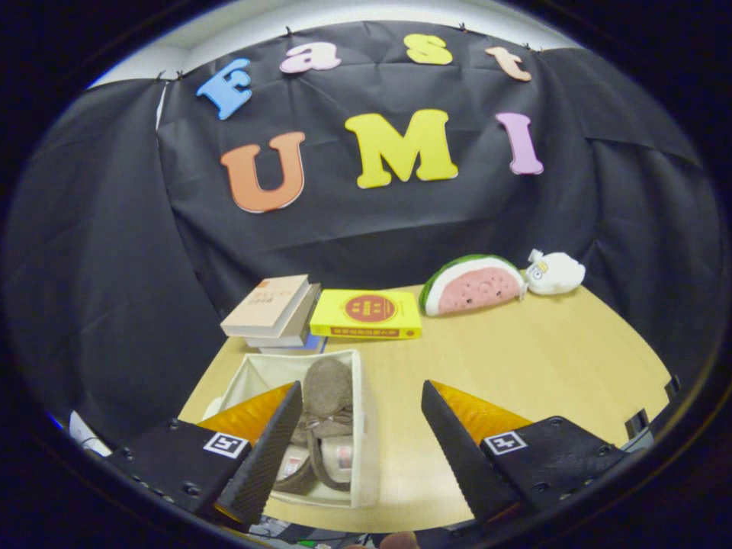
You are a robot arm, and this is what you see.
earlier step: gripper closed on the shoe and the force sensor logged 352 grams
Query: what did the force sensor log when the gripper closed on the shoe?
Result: it logged 352 grams.
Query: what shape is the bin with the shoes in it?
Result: it's a rectangular, open-topped box.
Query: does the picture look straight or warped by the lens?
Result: warped, with a fisheye look and dark edges
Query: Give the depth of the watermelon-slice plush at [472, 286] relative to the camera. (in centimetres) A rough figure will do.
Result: 60
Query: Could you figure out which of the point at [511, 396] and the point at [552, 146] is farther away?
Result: point at [552, 146]
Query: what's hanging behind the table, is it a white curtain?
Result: no, the cloth is black
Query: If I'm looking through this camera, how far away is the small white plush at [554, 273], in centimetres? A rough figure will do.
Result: 57
